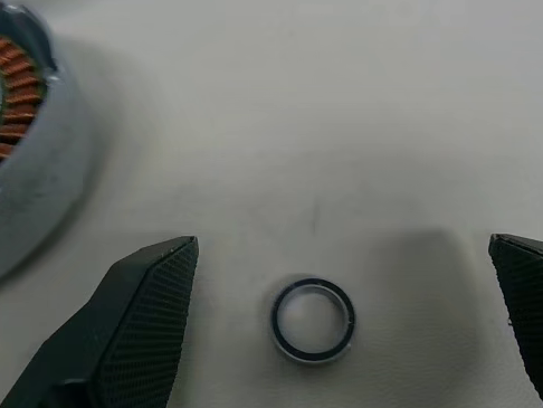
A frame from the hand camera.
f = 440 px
Measured from the camera, the spot at pixel x=180, y=278 is 9 centimetres away.
The distance from the camera to the spot at pixel x=465, y=381 is 9 centimetres.
Along the camera's viewing axis, the small washer located at x=313, y=320 is 10 centimetres out.
Depth comparison of the spot at pixel x=274, y=154 and the spot at pixel x=534, y=329: the farther is the spot at pixel x=274, y=154.
The estimated distance from the small washer located at x=313, y=320 to the spot at pixel x=301, y=247 is 2 centimetres.
The distance of the spot at pixel x=274, y=154 from the spot at pixel x=465, y=381 is about 7 centimetres.
